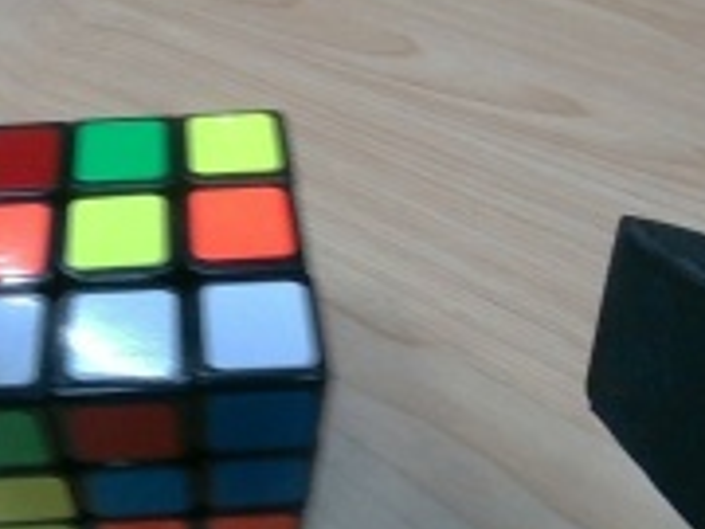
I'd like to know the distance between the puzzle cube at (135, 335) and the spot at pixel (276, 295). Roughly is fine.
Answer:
They're about 0.02 meters apart.
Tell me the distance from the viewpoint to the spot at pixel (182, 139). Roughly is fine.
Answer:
The camera is 0.14 meters from the spot at pixel (182, 139).
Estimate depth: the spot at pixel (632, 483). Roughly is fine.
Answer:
Estimated at 0.17 meters.
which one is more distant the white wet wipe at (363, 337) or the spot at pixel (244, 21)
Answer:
I can't spot any white wet wipe.
